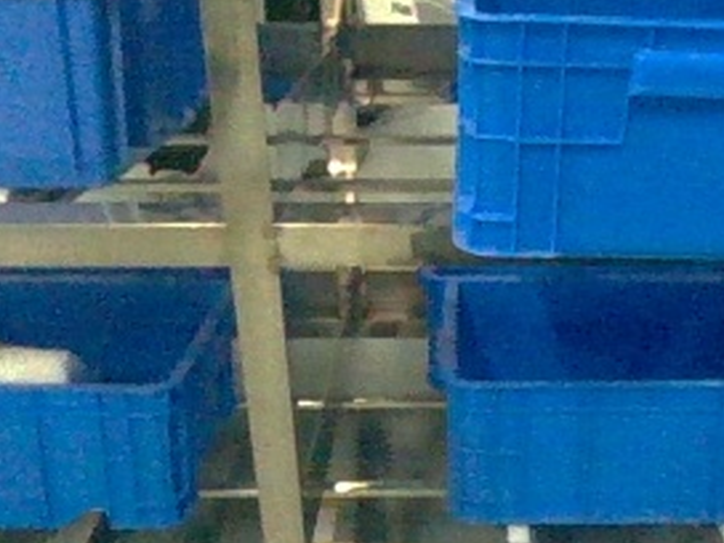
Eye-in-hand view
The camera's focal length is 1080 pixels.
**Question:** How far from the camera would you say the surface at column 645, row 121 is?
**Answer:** 0.663 m

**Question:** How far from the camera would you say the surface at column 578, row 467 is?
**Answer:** 1.088 m

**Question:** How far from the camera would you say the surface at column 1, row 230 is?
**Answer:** 0.847 m

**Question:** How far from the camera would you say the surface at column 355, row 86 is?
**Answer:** 1.523 m

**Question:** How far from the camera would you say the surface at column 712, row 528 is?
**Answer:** 1.366 m

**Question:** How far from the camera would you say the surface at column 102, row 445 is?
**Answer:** 1.102 m

